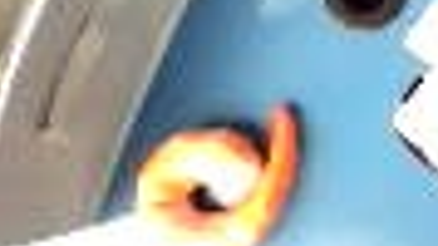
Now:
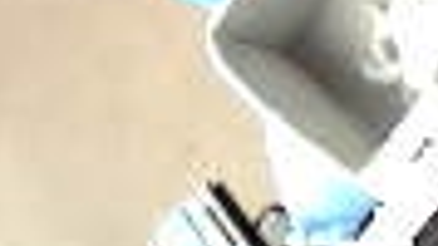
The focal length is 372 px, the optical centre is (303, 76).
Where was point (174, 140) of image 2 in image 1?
hidden
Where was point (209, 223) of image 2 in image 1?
out of view
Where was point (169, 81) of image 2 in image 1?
hidden
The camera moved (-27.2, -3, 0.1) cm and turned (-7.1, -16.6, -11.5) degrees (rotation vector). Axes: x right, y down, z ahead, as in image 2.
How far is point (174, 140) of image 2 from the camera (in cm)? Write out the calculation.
Match in image 1: hidden, so can't triangulate
Depth ≈ 156.5 cm
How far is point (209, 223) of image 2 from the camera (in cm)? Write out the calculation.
Match in image 1: out of view, so can't triangulate
Depth ≈ 56.8 cm
